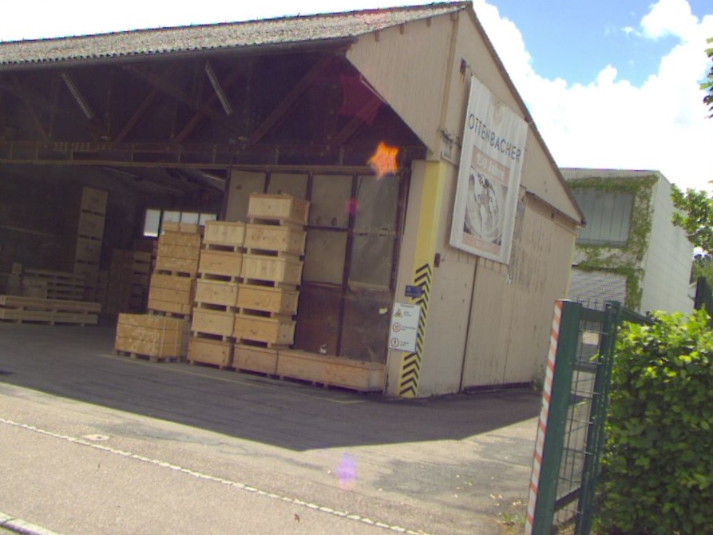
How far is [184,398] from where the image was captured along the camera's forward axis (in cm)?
1129

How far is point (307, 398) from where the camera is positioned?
43.1 feet

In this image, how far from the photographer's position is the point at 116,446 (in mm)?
7469

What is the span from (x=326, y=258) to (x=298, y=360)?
6.93 feet

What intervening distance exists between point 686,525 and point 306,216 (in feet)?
37.2

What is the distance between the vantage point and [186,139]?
18.3 m

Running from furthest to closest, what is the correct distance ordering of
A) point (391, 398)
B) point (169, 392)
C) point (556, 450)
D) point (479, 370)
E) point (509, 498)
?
point (479, 370), point (391, 398), point (169, 392), point (509, 498), point (556, 450)

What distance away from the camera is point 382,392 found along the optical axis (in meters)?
15.2

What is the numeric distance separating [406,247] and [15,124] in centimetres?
1278

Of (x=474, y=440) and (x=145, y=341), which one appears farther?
(x=145, y=341)

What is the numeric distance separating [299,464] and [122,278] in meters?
23.2

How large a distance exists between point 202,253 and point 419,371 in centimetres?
521

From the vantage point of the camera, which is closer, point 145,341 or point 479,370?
point 145,341

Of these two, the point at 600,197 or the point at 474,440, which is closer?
the point at 474,440

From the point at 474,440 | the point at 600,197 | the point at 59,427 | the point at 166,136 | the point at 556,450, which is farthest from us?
the point at 600,197

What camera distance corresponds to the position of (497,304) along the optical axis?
1812 cm

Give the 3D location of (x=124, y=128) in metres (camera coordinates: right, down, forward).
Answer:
(-5.74, -3.27, 19.66)

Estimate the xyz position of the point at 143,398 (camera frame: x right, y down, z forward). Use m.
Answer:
(-3.00, 1.77, 10.86)

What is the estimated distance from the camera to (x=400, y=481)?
295 inches

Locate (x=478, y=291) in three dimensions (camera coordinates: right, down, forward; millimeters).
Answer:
(2610, 513, 16992)

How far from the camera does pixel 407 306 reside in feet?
49.3

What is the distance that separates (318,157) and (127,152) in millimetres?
5457

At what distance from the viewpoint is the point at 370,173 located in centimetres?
1560
